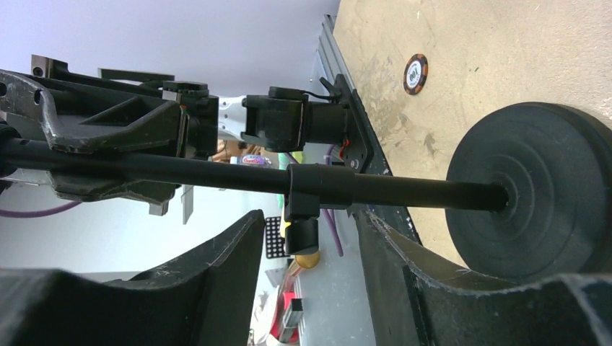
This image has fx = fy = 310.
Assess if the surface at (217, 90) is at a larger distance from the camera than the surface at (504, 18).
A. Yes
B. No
A. Yes

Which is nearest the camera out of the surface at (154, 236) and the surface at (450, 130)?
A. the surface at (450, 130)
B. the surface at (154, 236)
A. the surface at (450, 130)

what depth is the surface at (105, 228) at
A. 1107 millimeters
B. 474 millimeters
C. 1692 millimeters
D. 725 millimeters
C. 1692 millimeters

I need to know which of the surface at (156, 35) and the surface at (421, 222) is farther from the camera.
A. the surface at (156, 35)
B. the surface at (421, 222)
A. the surface at (156, 35)

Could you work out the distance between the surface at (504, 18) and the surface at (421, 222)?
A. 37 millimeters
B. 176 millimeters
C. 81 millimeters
B. 176 millimeters

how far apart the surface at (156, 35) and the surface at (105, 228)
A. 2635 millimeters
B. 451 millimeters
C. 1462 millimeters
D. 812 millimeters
C. 1462 millimeters

